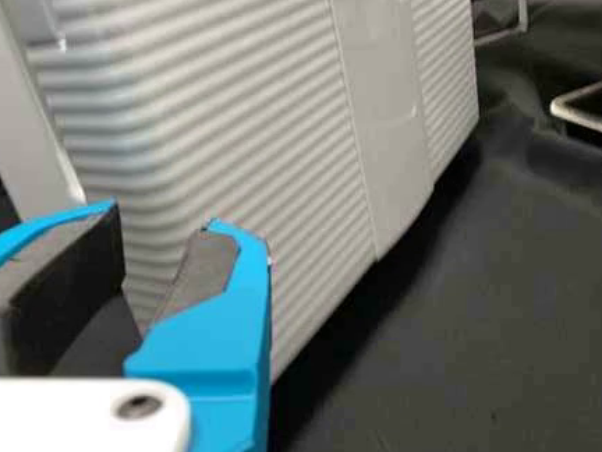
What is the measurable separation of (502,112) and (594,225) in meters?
0.15

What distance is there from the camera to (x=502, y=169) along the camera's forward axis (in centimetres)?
46.2

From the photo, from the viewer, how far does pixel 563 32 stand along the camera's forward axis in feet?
2.44

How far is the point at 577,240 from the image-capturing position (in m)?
0.36

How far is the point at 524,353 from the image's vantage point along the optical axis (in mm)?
298

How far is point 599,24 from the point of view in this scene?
730 mm

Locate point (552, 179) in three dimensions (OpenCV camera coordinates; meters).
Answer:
(0.174, -0.032, 0.427)

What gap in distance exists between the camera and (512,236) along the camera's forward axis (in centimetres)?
38.2

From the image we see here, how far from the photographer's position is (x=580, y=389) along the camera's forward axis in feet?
0.90

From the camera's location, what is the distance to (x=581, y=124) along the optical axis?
43.0 centimetres

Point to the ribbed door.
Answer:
(237, 59)

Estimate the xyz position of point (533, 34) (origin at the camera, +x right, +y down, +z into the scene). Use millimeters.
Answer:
(293, -241, 767)

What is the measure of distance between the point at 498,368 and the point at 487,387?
1.2cm
